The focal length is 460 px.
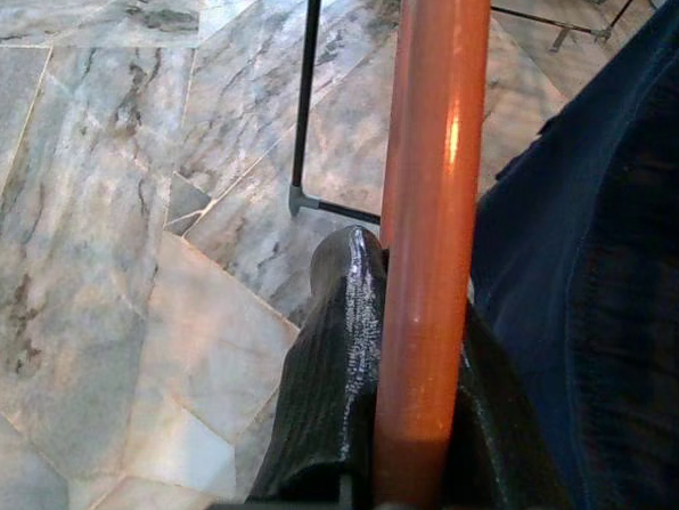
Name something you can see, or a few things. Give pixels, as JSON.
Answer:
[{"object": "hanger", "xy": [428, 226]}, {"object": "dark navy garment", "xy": [616, 239]}]

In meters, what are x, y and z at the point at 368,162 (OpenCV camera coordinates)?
(0.057, -0.180, 0.904)

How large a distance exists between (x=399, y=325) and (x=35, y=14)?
1.290 m

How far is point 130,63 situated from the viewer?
38.25 inches

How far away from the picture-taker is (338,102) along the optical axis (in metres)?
0.956

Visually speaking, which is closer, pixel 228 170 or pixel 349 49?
pixel 228 170

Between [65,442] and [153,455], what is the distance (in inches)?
5.31

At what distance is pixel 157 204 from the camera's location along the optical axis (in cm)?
85.4

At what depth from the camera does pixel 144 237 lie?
2.718 ft

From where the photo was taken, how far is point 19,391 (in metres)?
0.725

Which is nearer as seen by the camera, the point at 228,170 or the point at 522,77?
the point at 228,170

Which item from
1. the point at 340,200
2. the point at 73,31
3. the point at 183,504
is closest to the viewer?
the point at 183,504

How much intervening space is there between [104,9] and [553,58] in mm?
1016

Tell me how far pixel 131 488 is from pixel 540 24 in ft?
4.045

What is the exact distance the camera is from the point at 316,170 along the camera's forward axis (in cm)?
89.3

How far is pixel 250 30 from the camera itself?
3.343 feet

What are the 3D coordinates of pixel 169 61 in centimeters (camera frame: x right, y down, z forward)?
(-36.5, -41.4, 97.9)

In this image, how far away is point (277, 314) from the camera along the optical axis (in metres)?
0.786
